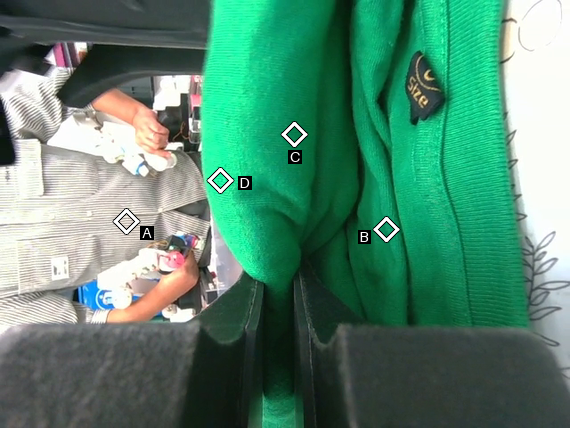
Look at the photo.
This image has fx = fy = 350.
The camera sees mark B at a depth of 11.4 centimeters.
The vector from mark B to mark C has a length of 4.3 centimeters.
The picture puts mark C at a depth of 10.1 centimeters.
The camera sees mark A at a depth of 100.6 centimeters.
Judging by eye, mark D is 10.2 centimeters from the camera.
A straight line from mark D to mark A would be 100.6 centimeters long.
